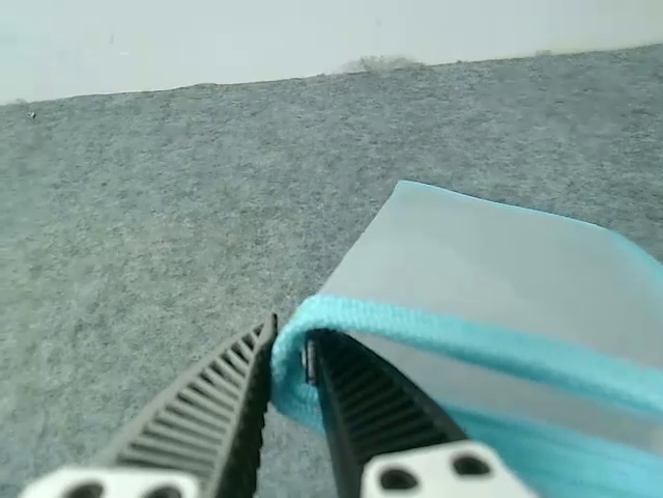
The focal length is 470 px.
Please tell me the depth of the small fuzzy tuft near 388,62 as seen from the camera. Answer in a sentence.
Answer:
As far as I can tell, the small fuzzy tuft near 388,62 is 411 mm from the camera.
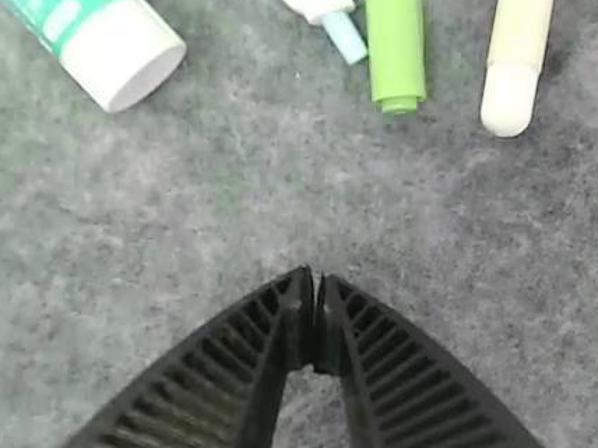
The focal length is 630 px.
Please tell me the depth of point 387,176 as seen from the camera. Answer in a sentence.
Answer:
As far as I can tell, point 387,176 is 138 mm from the camera.
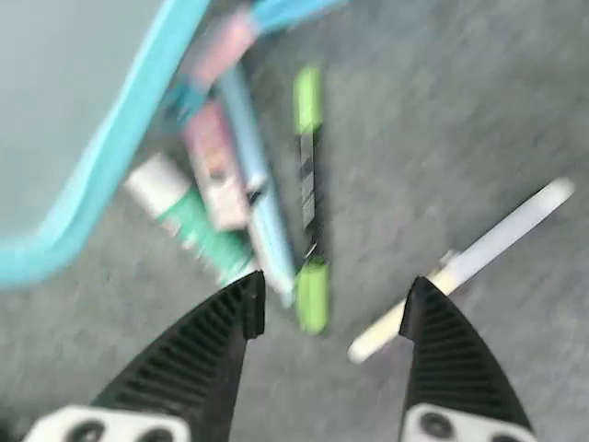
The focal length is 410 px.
Please tell me the depth of the green highlighter near 308,197 as seen from the camera. Answer in a sentence.
Answer:
As far as I can tell, the green highlighter near 308,197 is 215 mm from the camera.
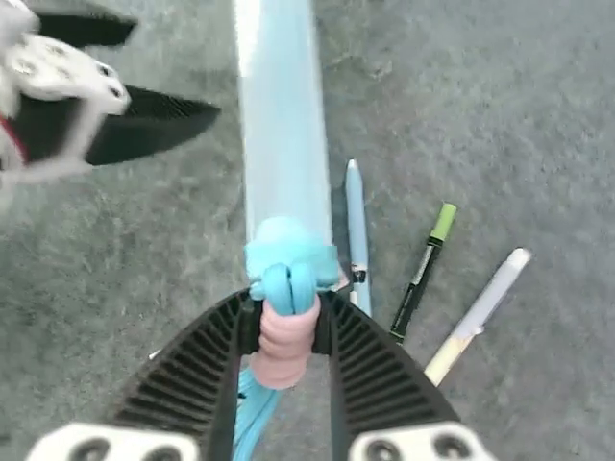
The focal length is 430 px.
Please tell me the depth of the pale pen near 480,311 as seen from the camera. Answer in a sentence.
Answer:
As far as I can tell, the pale pen near 480,311 is 299 mm from the camera.
